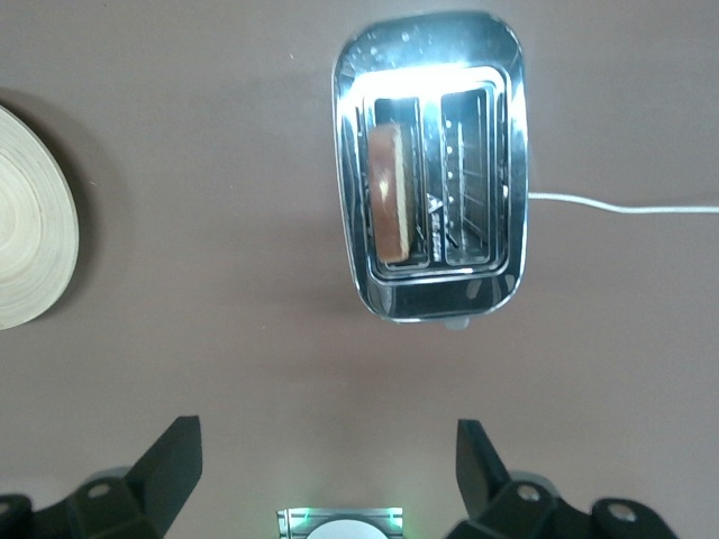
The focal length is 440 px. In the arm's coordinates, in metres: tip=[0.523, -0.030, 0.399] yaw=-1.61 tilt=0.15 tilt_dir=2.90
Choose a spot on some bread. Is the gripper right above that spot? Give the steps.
Bread: pixel (390, 140)
Spot straight below the gripper: (354, 273)
Gap right in the image ≈ 0.029 m
Gap up in the image ≈ 0.109 m
Image right, in the arm's axes = (cos(yaw), sin(yaw)) = (cos(-1.61), sin(-1.61)) = (-0.039, -0.999)
Image up, in the arm's axes = (-sin(yaw), cos(yaw)) = (0.999, -0.039)
Move = gap right × image right + gap up × image up = 0.029 × (-0.039, -0.999) + 0.109 × (0.999, -0.039) = (0.108, -0.033) m
New position = tip + move = (0.523, -0.030) + (0.108, -0.033) = (0.631, -0.063) m
Distance to move = √(0.108² + (-0.033)²) = 0.113 m
Lined up (within 0.02 m)? 0.113 ≥ 0.02, so no
